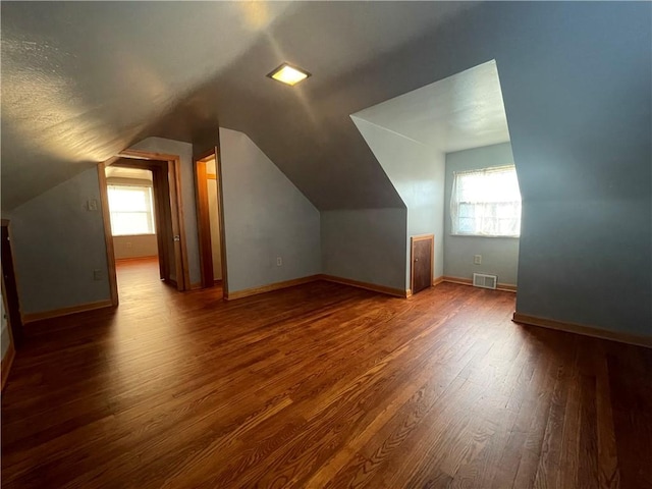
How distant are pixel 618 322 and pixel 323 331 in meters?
2.59

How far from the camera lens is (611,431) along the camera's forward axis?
4.34 ft

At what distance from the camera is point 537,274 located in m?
2.63

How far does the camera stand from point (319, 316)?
9.67ft

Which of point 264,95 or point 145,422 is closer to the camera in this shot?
point 145,422

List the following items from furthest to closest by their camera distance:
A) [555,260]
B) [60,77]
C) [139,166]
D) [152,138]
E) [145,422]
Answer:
[139,166], [152,138], [555,260], [145,422], [60,77]

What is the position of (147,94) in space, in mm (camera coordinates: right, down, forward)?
(-1091, -917, 1613)

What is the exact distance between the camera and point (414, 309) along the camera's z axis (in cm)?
311

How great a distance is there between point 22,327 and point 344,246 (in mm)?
3792

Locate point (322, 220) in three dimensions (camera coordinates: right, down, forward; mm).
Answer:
(-63, -425, 4688)

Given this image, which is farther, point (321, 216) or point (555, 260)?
point (321, 216)

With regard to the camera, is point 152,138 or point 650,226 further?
point 152,138

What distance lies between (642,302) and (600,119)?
1.59m

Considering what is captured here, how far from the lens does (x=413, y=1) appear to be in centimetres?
132

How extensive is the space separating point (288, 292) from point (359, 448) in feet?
9.11

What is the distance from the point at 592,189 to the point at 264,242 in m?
3.62

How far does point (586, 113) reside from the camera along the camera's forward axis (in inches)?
71.1

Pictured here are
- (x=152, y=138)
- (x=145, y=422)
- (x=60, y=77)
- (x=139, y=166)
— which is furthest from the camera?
(x=139, y=166)

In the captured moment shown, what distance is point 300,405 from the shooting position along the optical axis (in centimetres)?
154

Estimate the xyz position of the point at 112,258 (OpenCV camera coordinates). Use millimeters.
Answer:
(-2618, 169, 3242)

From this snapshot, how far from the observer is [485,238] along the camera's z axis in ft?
13.2

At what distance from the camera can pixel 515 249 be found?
12.3 ft

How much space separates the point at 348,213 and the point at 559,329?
2.86m
